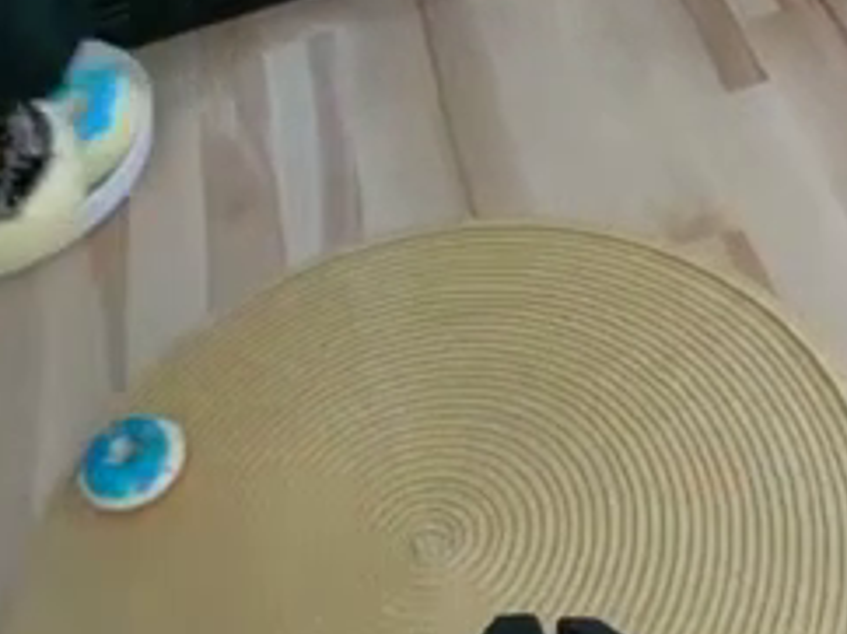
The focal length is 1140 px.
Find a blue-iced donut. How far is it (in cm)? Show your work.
Position in the image: (134, 457)
Opposite edges: (80, 488), (180, 438)
Apparent span = sqrt((180 - 80)^2 + (488 - 438)^2) = 112 px
Actual span ≈ 5.0 cm
Distance from the camera = focal length * actual span / apparent span = 1140 * 5.0 / 112 = 50.9 cm
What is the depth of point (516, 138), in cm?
59.9
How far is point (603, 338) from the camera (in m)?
0.509
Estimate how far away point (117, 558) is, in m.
0.497
